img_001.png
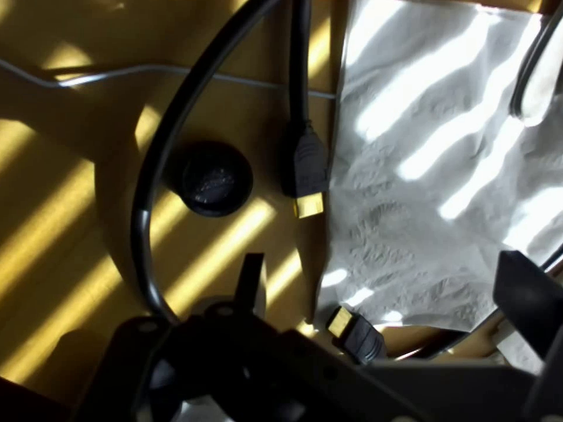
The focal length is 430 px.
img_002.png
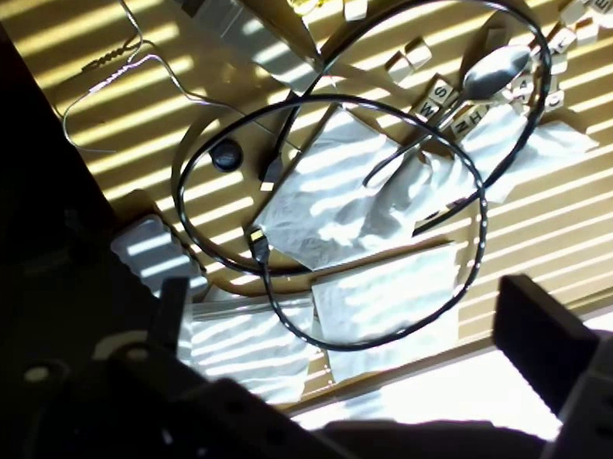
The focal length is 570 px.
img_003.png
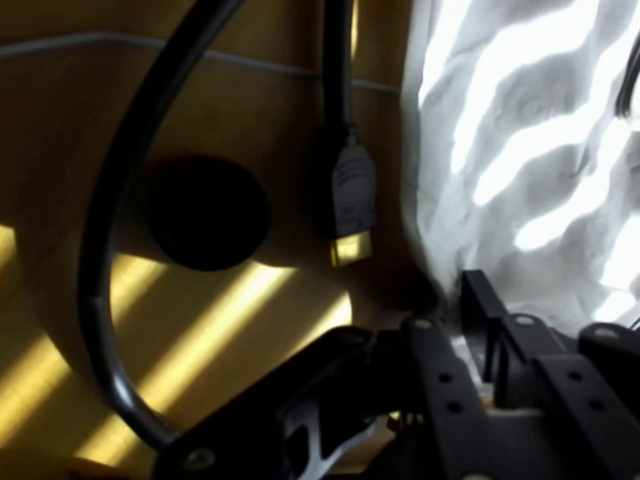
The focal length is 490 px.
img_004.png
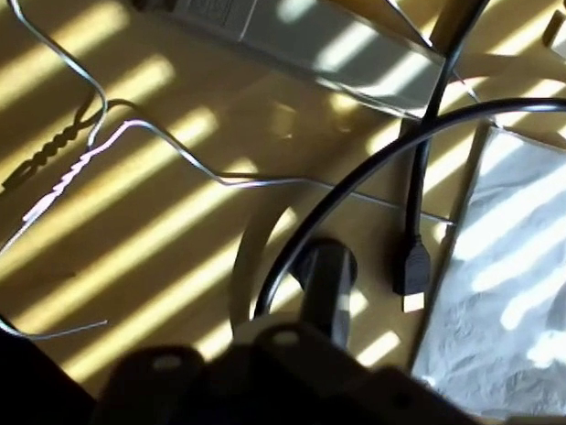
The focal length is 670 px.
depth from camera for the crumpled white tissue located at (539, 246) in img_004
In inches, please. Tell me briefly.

About 14.3 inches.

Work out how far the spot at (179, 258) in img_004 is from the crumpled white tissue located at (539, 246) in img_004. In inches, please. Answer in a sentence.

It's about 7.6 inches.

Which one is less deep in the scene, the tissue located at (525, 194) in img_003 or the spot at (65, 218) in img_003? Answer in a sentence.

The spot at (65, 218) in img_003 is closer.

